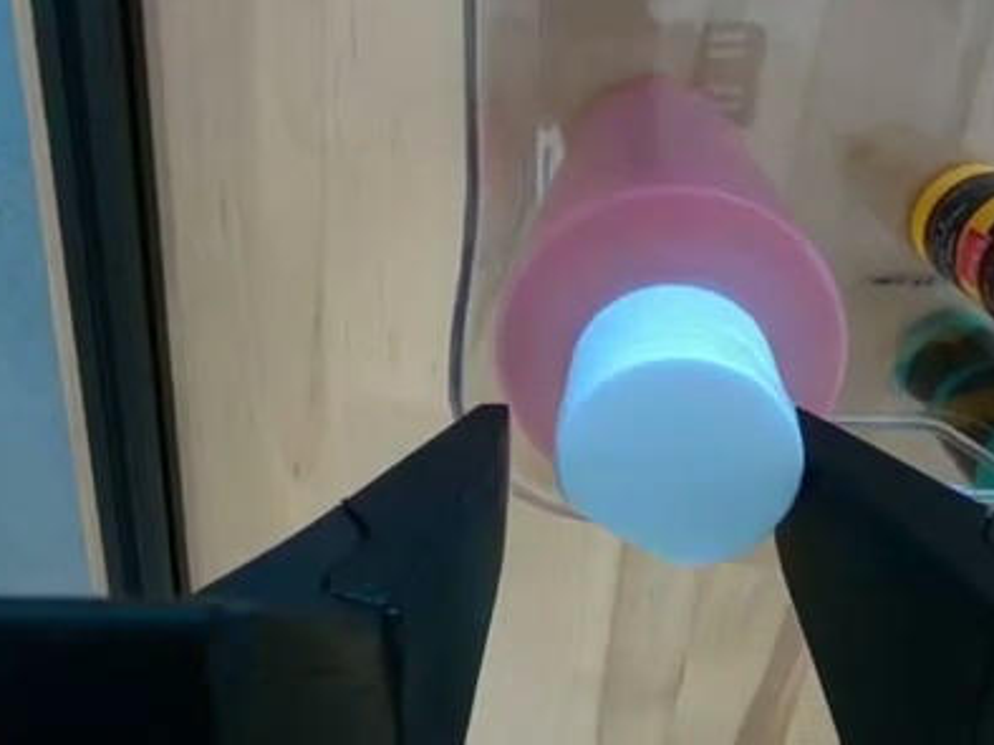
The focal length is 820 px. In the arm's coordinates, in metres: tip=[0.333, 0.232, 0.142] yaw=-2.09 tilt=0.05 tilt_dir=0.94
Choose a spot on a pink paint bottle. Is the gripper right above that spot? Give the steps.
Pink paint bottle: pixel (672, 314)
Going straight down, the gripper lands at: (635, 440)
Error right in the image ≈ 0.004 m
Error up in the image ≈ 0.021 m
Image right, in the arm's axes = (cos(yaw), sin(yaw)) = (cos(-2.09), sin(-2.09)) = (-0.496, -0.868)
Image up, in the arm's axes = (-sin(yaw), cos(yaw)) = (0.868, -0.496)
Move = error right × image right + error up × image up = 0.004 × (-0.496, -0.868) + 0.021 × (0.868, -0.496) = (0.016, -0.014) m
New position = tip + move = (0.333, 0.232) + (0.016, -0.014) = (0.349, 0.218) m
Distance to move = √(0.016² + (-0.014)²) = 0.021 m
Lined up (within 0.02 m)? 0.021 ≥ 0.02, so no
